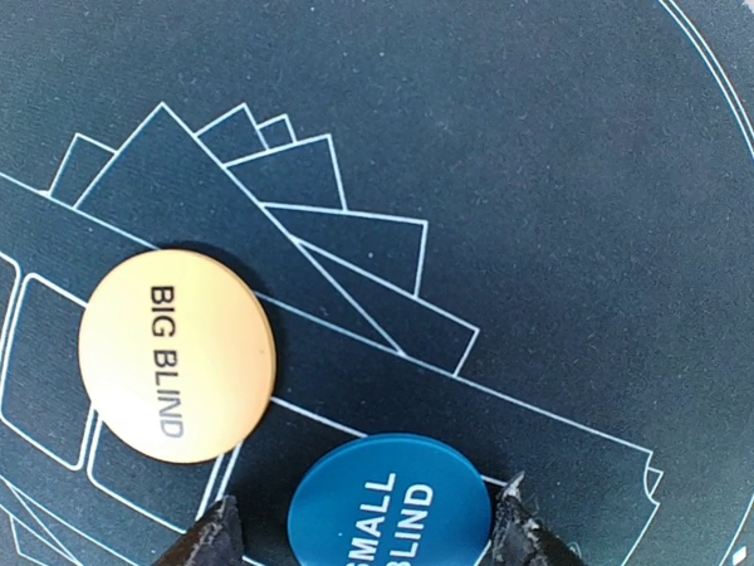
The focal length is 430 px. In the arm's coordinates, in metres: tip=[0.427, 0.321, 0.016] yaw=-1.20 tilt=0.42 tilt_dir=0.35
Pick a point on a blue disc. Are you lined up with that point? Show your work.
Blue disc: pixel (390, 520)
Going straight down, the gripper lands at: (364, 522)
Gap right in the picture ~ 0.005 m
Gap up in the picture ~ 0.002 m
Picture right, in the arm's axes = (cos(yaw), sin(yaw)) = (cos(-1.20), sin(-1.20)) = (0.362, -0.932)
Picture up, in the arm's axes = (-sin(yaw), cos(yaw)) = (0.932, 0.362)
Move = gap right * picture right + gap up * picture up = 0.005 * (0.362, -0.932) + 0.002 * (0.932, 0.362) = (0.004, -0.004) m
Goal = tip + move = (0.427, 0.321) + (0.004, -0.004) = (0.431, 0.317) m
Length of the move = sqrt(0.004**2 + (-0.004)**2) = 0.006 m
Lined up (within 0.02 m)? 0.006 < 0.02, so yes
